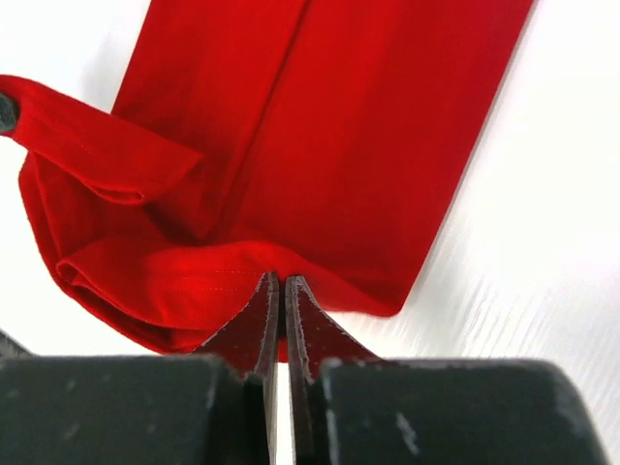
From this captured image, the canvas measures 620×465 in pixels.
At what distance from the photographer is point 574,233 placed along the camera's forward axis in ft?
0.656

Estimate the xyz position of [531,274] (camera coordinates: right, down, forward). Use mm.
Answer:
(106, 20, 205)

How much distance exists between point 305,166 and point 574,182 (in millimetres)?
132

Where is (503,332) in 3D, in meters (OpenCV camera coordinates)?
(0.094, 0.049, 0.208)

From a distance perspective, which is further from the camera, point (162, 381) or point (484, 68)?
point (484, 68)

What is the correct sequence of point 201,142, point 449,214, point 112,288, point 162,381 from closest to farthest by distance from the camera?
point 162,381 < point 112,288 < point 449,214 < point 201,142

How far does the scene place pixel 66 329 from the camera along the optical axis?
0.957 ft

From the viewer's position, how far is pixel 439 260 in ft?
0.713

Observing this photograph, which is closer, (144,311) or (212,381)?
(212,381)

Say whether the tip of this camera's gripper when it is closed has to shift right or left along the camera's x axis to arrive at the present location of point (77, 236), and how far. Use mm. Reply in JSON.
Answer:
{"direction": "left", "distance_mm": 108}

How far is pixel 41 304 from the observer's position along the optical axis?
300 millimetres

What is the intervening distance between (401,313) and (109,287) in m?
0.147

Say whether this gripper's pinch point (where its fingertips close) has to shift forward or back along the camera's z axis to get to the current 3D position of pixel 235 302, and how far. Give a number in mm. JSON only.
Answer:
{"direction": "forward", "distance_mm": 31}

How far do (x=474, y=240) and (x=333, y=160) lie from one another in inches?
3.30

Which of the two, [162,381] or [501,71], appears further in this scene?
[501,71]

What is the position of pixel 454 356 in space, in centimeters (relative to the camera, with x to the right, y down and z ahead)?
(7.3, 6.3, 21.6)

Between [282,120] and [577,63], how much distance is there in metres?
0.148

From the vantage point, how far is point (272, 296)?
0.372 ft

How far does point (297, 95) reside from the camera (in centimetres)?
24.0

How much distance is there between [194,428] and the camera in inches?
1.21

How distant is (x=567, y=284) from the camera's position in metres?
0.201

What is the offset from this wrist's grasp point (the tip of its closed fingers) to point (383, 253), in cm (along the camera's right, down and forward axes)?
(4.8, -0.7, 7.5)

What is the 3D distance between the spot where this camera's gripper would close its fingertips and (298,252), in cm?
8.8

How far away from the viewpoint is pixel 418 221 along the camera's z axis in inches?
8.63

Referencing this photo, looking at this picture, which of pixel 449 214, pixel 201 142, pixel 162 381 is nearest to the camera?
pixel 162 381

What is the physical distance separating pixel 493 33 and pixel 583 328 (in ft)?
0.486

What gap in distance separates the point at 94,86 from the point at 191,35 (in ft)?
0.280
